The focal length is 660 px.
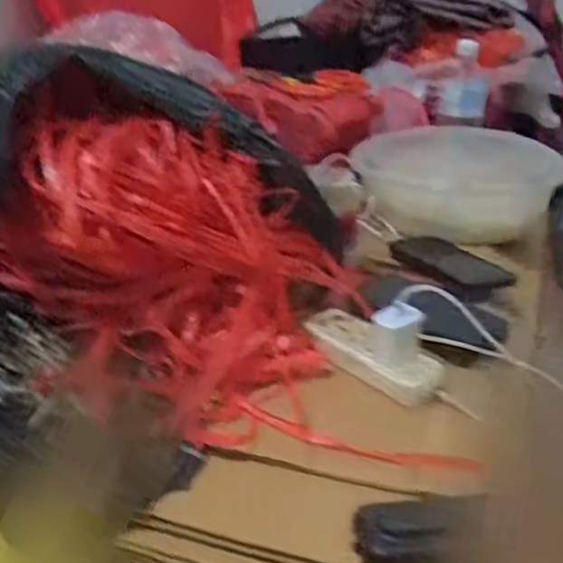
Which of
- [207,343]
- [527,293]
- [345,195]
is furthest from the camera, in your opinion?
[345,195]

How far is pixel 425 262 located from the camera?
2.678 ft

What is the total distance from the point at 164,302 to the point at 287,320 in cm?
12.2

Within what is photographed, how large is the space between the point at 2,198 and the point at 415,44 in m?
0.929

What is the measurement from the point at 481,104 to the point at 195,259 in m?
0.896

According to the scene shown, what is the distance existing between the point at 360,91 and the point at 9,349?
2.543 ft

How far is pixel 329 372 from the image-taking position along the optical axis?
2.005 ft

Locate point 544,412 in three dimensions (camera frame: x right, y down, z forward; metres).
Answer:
(0.257, 0.128, 0.639)

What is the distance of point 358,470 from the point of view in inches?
19.64

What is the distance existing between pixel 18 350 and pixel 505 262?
673 mm

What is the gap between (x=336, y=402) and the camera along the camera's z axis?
585mm

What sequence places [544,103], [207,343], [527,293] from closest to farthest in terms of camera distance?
[207,343] < [527,293] < [544,103]

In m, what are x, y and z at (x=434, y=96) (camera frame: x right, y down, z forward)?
(0.276, -0.333, 1.187)

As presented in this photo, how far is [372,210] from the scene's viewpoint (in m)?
0.907

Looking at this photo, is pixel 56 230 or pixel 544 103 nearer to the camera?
pixel 56 230

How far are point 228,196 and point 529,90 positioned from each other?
1.028 metres

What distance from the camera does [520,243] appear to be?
937mm

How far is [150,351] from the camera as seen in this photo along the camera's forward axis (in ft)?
1.856

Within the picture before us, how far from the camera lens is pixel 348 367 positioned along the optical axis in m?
0.613

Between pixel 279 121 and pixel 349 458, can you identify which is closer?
pixel 349 458

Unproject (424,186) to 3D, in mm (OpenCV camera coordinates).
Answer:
(186, -124, 860)

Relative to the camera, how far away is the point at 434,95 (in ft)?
3.889

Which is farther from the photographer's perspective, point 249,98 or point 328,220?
point 249,98
